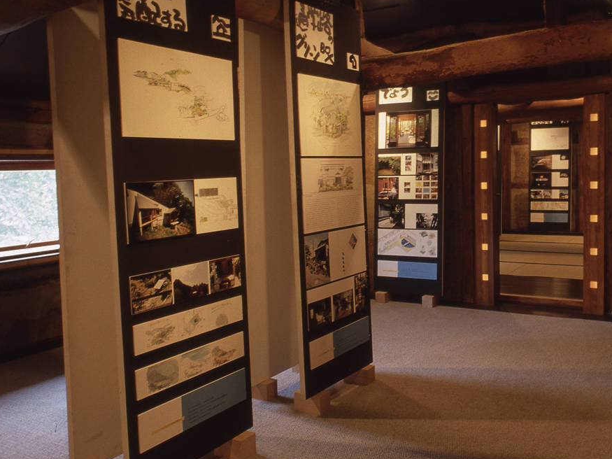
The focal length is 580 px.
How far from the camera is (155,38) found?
2642 mm

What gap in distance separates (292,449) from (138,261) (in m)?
1.44

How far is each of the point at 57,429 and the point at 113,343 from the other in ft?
3.81

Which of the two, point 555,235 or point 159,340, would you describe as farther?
point 555,235

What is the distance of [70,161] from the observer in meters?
2.67

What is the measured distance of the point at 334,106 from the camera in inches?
149

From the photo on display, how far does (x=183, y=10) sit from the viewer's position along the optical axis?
109 inches

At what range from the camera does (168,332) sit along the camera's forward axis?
9.04 ft

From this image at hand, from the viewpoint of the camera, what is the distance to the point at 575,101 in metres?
7.97

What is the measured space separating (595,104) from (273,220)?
357 centimetres

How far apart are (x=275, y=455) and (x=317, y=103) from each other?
208 centimetres

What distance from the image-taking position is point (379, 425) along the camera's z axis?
351 cm

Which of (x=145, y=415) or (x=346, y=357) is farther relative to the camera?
(x=346, y=357)

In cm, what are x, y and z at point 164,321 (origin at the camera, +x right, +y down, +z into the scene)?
(-65, 43, 273)

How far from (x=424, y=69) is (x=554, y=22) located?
1.02 metres

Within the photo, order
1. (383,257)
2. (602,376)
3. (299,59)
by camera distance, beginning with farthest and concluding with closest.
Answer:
(383,257), (602,376), (299,59)

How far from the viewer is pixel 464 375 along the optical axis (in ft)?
14.1

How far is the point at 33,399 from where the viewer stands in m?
4.15

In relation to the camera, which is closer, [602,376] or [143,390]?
[143,390]

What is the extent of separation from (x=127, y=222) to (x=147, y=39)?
81 cm

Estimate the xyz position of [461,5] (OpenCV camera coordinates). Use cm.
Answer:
(160, -231, 598)

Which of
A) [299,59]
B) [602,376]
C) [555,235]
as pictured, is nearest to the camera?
[299,59]

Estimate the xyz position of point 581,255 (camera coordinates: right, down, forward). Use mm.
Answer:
(4371, 416, 9136)
